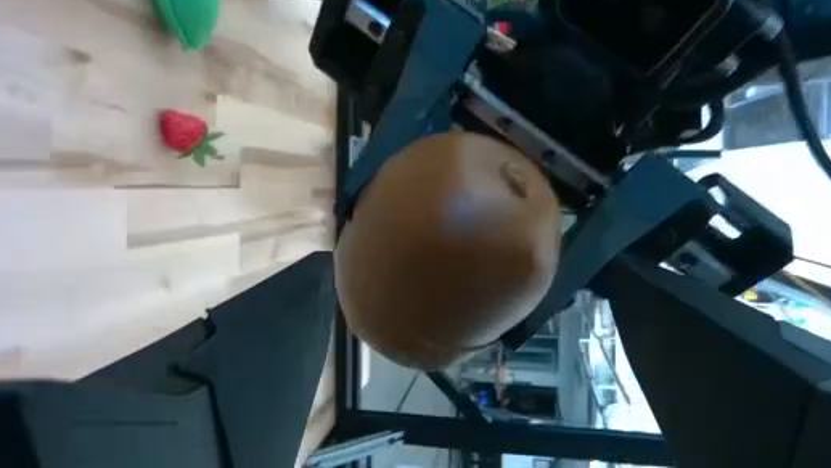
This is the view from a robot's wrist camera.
Which horizontal direction does the brown kiwi-like ball at pixel 446,256 take toward the red strawberry at pixel 185,132 in this image, right or left?
[A] right
[B] left
B

Is the brown kiwi-like ball at pixel 446,256 at a smaller or larger distance from the camera than the red strawberry at pixel 185,132? Pick closer or farther.
[A] closer
[B] farther
A

Is the brown kiwi-like ball at pixel 446,256 located up or down from the red strawberry at pixel 185,132, as seen in the picture?
[A] down
[B] up
A

